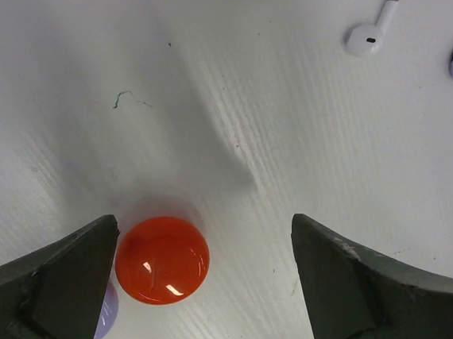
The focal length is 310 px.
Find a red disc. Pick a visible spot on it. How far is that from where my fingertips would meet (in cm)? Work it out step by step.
Where the fingertips would meet: pixel (202, 221), depth ~ 14.9 cm
Red disc: pixel (163, 256), depth ~ 15.2 cm
Forward = object depth - fingertip depth = 15.2 - 14.9 = 0.3 cm
Right of the fingertips ~ -1.9 cm
Down from the fingertips ~ 1.8 cm
Straight-line distance = sqrt(forward**2 + right**2 + down**2) = sqrt(0.3**2 + (-1.9)**2 + 1.8**2) = 2.6 cm
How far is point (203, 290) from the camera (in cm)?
18.8
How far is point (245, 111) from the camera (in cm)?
15.7
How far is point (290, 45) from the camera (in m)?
0.151
